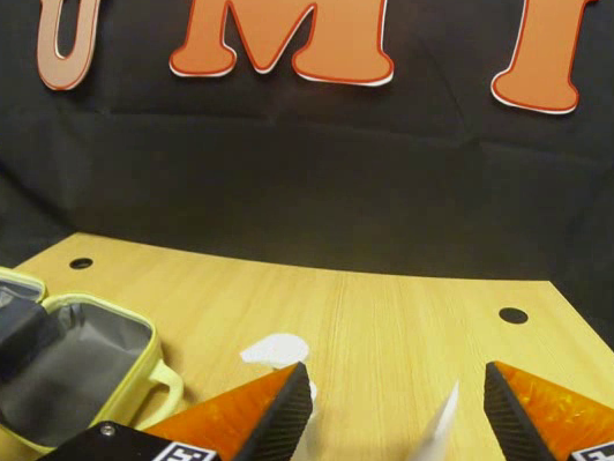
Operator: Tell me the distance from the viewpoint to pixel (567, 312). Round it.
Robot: 0.52m
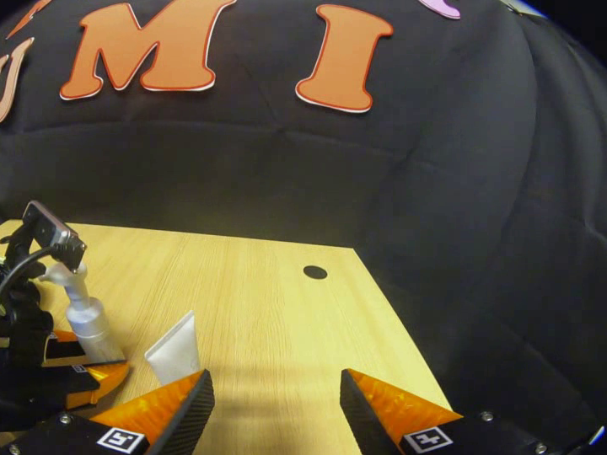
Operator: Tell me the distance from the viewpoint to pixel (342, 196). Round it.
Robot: 0.61m
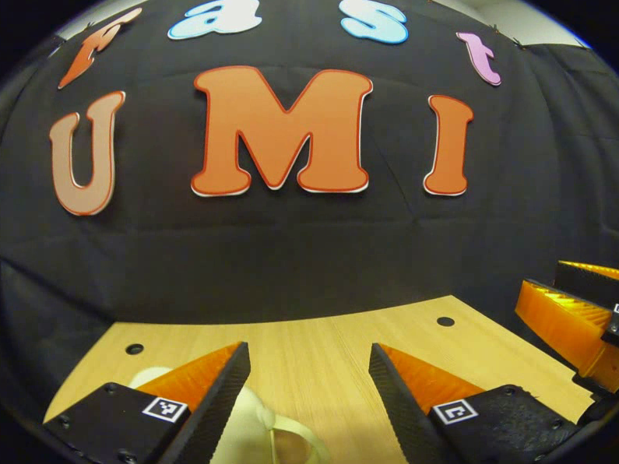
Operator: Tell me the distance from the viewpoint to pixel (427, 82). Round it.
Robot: 0.45m
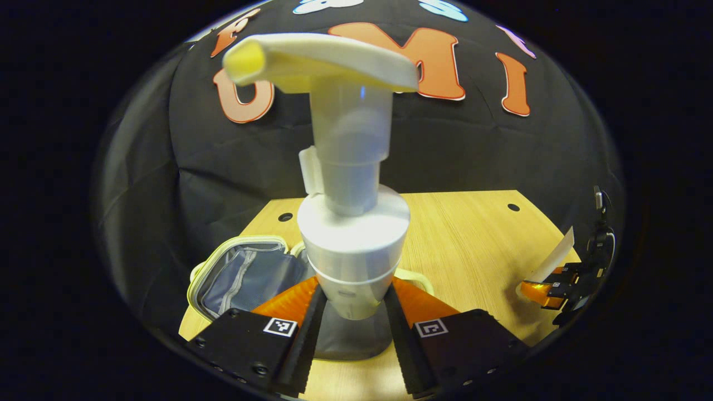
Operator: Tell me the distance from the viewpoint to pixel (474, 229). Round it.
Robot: 0.43m
